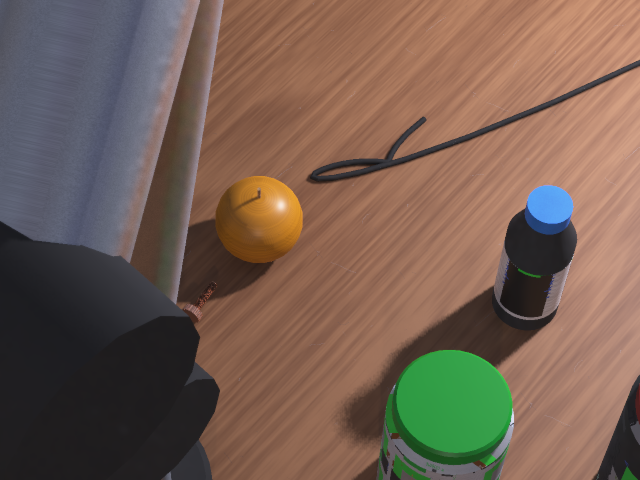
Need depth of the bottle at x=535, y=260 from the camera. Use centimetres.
113.3 cm

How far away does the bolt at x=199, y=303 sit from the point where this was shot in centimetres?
120.1 cm

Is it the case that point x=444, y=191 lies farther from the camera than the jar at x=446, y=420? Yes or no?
Yes

